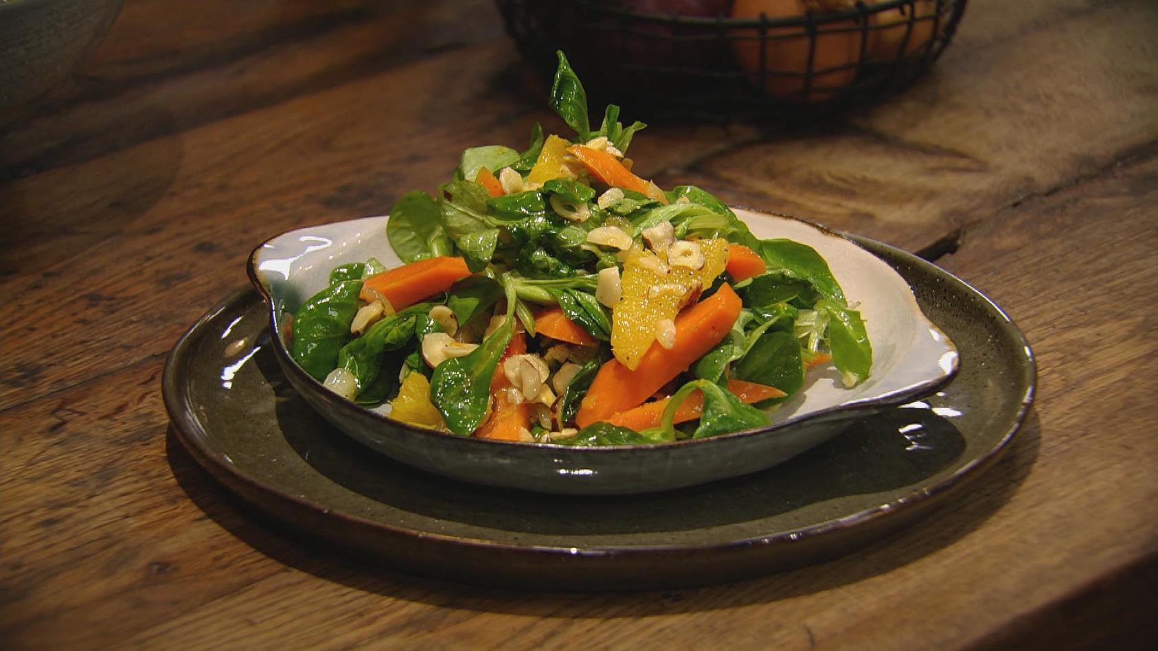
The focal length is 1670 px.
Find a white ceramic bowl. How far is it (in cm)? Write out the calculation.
Location: (626, 463)
Opposite edges: (278, 359), (950, 377)
Size in the image = sqrt((950 - 278)^2 + (377 - 359)^2) = 672 px
True size: about 20.5 cm
Depth = focal length * true size / size in the image = 1670 * 20.5 / 672 = 50.9 cm
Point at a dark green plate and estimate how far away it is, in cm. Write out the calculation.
Location: (601, 529)
Opposite edges: (212, 474), (1004, 446)
Size in the image = sqrt((1004 - 212)^2 + (474 - 446)^2) = 792 px
True size: about 24.4 cm
Depth = focal length * true size / size in the image = 1670 * 24.4 / 792 = 51.4 cm
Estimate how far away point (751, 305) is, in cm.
56.7
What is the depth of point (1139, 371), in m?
0.585
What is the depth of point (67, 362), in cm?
65.0
